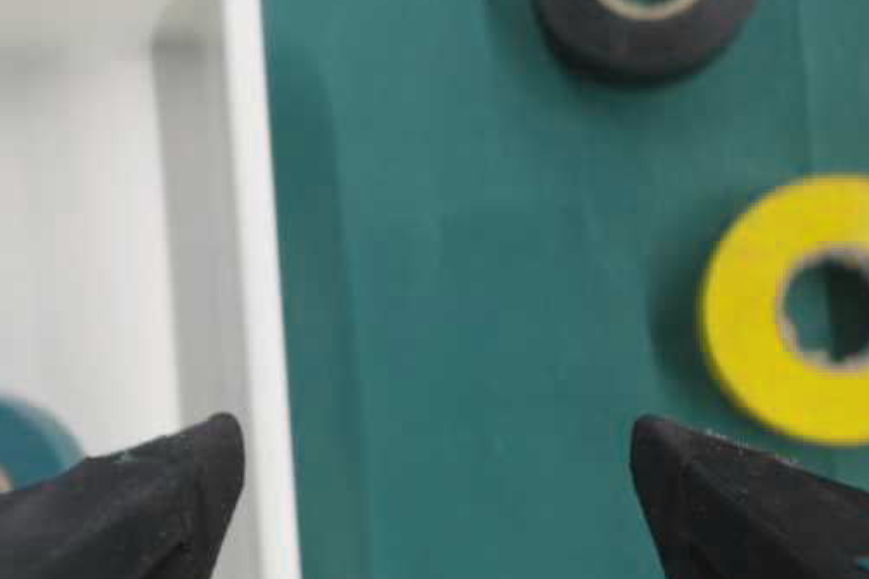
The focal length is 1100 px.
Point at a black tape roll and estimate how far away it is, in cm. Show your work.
Position in the image: (622, 39)
Endpoints: (549, 36), (734, 36)
Size in the image = 734 - 549 = 185 px
Physical size ~ 5.2 cm
Depth = focal length * physical size / size in the image = 1100 * 5.2 / 185 = 30.9 cm
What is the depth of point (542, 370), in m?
0.328
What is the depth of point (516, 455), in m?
0.328
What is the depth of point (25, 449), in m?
0.315
